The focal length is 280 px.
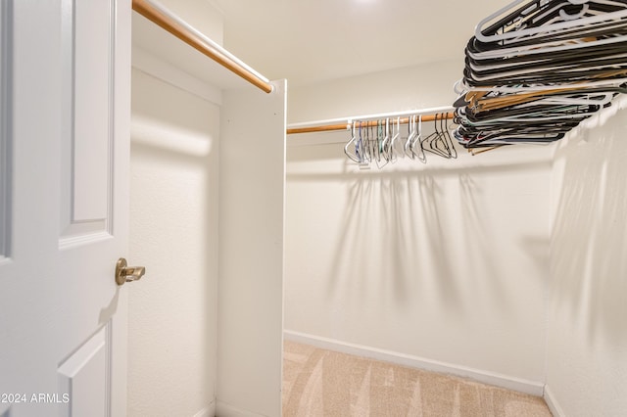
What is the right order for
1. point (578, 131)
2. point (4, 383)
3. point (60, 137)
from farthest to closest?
point (578, 131), point (60, 137), point (4, 383)

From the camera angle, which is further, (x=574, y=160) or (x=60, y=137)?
(x=574, y=160)

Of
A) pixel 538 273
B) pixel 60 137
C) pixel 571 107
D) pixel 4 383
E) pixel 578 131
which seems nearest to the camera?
pixel 4 383

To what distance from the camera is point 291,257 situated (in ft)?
8.11

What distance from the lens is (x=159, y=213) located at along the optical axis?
4.22 ft

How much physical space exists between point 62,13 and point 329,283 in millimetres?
2165

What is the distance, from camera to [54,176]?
50 centimetres

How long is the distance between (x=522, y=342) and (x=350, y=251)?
1.28 meters

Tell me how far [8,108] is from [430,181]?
210 centimetres

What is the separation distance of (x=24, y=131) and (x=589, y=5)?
122cm

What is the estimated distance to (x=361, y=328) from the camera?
88.3 inches

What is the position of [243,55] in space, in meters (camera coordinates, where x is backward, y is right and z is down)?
(-2.04, -0.51, -1.12)

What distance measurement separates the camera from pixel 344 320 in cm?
229

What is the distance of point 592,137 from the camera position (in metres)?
1.34

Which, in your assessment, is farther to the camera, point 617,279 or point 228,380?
point 228,380

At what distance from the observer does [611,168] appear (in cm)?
119

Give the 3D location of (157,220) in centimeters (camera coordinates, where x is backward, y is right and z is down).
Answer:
(-128, -71, 6)

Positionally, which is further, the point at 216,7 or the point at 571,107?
the point at 216,7

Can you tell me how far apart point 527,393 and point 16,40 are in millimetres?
2703

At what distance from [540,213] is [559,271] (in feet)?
1.24

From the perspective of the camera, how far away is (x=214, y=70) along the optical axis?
4.34ft

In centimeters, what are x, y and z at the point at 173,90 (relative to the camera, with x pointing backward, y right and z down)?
(-132, -66, -56)

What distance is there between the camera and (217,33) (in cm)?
154
